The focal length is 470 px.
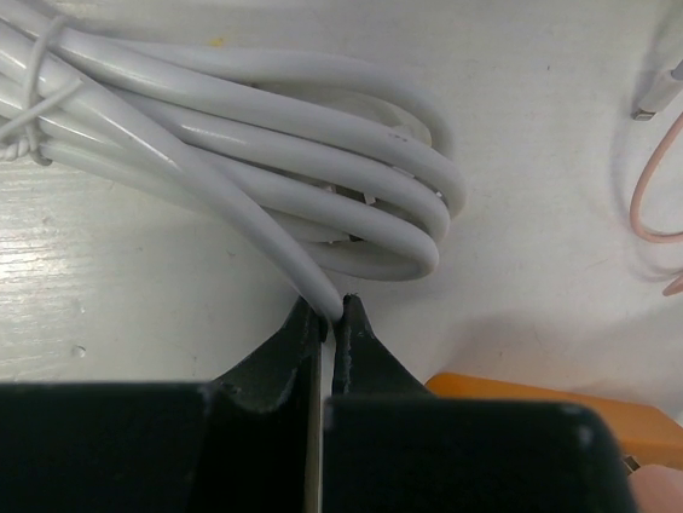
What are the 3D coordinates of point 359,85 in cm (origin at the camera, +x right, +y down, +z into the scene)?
(0.4, -4.2, 11.5)

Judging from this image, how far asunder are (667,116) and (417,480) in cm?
19.7

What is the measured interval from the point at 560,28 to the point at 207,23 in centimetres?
10.7

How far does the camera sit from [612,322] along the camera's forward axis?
0.679 feet

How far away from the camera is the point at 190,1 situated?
0.11 metres

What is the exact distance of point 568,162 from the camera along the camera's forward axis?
0.17 meters

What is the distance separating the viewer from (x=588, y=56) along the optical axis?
0.15m

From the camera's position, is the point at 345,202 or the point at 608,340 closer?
the point at 345,202

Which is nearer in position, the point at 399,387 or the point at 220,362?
the point at 399,387

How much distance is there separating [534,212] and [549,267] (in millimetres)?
27

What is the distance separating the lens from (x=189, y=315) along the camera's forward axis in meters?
0.14

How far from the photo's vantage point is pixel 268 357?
9.3 centimetres

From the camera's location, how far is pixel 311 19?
0.398ft

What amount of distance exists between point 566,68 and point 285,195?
0.350 feet

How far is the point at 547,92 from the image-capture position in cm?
15.2

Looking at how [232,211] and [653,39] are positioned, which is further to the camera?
[653,39]

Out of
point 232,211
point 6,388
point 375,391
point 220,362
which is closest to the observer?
point 6,388

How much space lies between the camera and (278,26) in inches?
4.70

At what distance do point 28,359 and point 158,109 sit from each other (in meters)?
0.08

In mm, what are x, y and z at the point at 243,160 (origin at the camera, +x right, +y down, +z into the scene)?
(-23, -22, 110)

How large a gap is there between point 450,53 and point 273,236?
3.03 inches

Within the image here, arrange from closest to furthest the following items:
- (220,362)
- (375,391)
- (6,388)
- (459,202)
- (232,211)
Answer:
(6,388) < (375,391) < (232,211) < (459,202) < (220,362)

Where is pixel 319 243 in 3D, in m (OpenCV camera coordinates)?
(-0.006, -0.003, 0.128)
